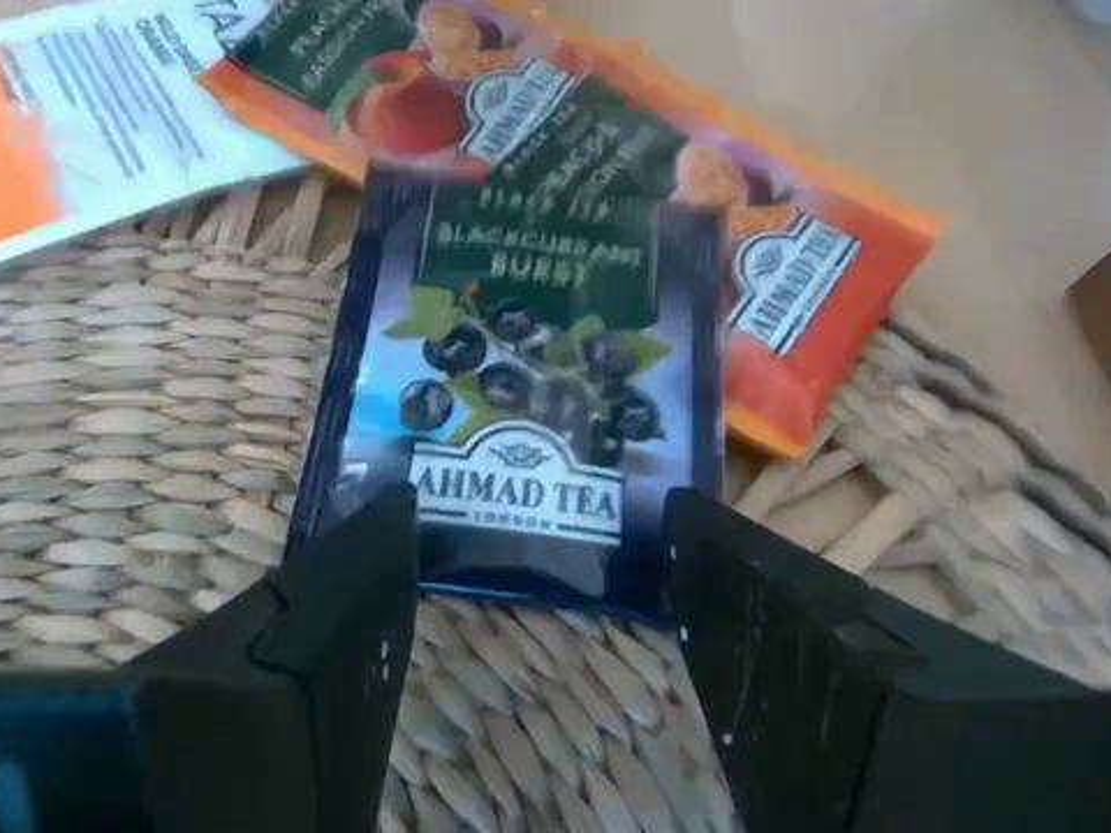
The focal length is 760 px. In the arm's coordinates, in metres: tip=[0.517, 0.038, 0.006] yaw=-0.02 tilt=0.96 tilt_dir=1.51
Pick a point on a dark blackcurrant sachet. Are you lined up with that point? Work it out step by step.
Dark blackcurrant sachet: at (528, 396)
Spot straight below the gripper: (542, 548)
Gap right in the image ≈ -0.001 m
Gap up in the image ≈ 0.025 m
Image right, in the arm's axes = (cos(yaw), sin(yaw)) = (cos(-0.02), sin(-0.02)) = (1.000, -0.020)
Image up, in the arm's axes = (-sin(yaw), cos(yaw)) = (0.020, 1.000)
Move = gap right · image right + gap up · image up = -0.001 · (1.000, -0.020) + 0.025 · (0.020, 1.000) = (-0.001, 0.025) m
Goal = tip + move = (0.517, 0.038) + (-0.001, 0.025) = (0.516, 0.063) m
Length of the move = √((-0.001)² + 0.025²) = 0.025 m
Lined up (within 0.02 m)? 0.025 ≥ 0.02, so no
